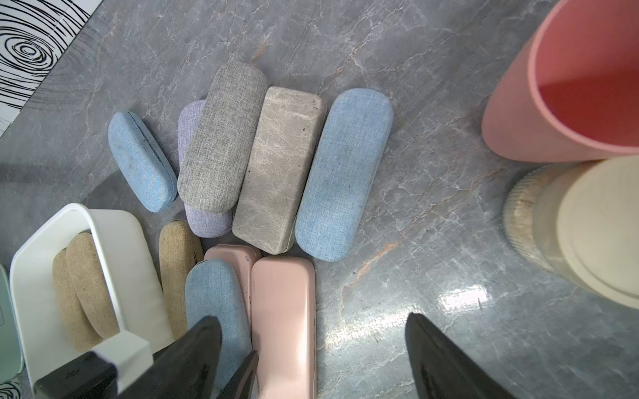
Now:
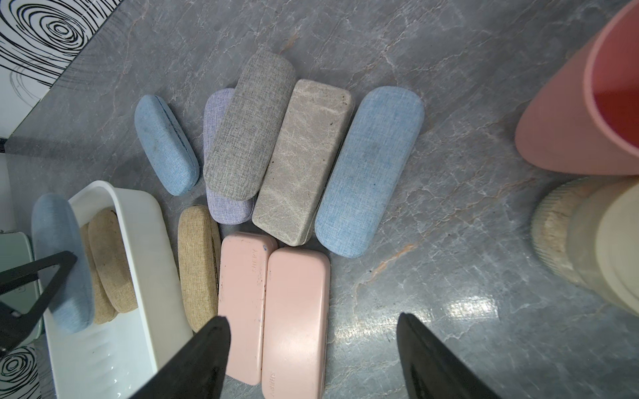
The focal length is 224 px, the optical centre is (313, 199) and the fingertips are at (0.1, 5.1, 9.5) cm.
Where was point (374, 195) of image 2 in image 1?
[350, 197]
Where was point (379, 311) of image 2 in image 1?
[366, 312]
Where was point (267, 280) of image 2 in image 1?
[252, 291]
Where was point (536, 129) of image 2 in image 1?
[496, 122]
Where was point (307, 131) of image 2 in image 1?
[281, 138]
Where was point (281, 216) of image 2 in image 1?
[261, 225]
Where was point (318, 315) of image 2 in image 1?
[305, 321]
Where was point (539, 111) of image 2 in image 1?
[497, 104]
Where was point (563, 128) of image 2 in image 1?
[517, 120]
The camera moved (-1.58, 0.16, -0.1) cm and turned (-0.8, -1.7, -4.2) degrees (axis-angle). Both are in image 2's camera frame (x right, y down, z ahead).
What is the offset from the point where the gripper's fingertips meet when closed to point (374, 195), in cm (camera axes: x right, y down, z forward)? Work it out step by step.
Same point in image 1: (350, 197)
Lens distortion: small
With the camera's turn undone = (350, 197) rotated by (0.8, 1.7, 4.2) degrees = (357, 197)
Shift in x = 357 - 374 = -17 px
Pixels from centre = 357 - 313 = 44 px
Depth = (focal length * move right - pixels from centre * move ahead) / shift = (224 * (-1.58) - 44 * (-0.1)) / (-17) = (-353.92 - (-4.4)) / (-17) = -349.52 / (-17) = 20.6 cm
Right of the camera = (x - centre x) * depth / focal length = (374 - 313) * 20.6 / 224 = 5.6 cm
Down from the camera = (y - centre y) * depth / focal length = (195 - 199) * 20.6 / 224 = -0.4 cm
From the fingertips = (right, down, depth) - fingertips = (5.6, -0.4, 20.6) - (0.1, 5.1, 9.5) = (5.5, -5.5, 11.1) cm
Is that point where the fingertips would close? no
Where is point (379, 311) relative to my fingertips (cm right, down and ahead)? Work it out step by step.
Same point in image 1: (366, 312)
Lens distortion: small
With the camera's turn undone = (366, 312) rotated by (0.8, 1.7, 4.2) degrees = (364, 313)
Shift in x = 364 - 379 = -15 px
Pixels from centre = 364 - 313 = 51 px
Depth = (focal length * move right - pixels from centre * move ahead) / shift = (224 * (-1.58) - 51 * (-0.1)) / (-15) = (-353.92 - (-5.1)) / (-15) = -348.82 / (-15) = 23.3 cm
Right of the camera ~ 6.9 cm
Down from the camera ~ 10.9 cm
From the fingertips = (right, down, depth) - fingertips = (6.9, 10.9, 23.3) - (0.1, 5.1, 9.5) = (6.8, 5.8, 13.8) cm
Is that point where the fingertips would close? no
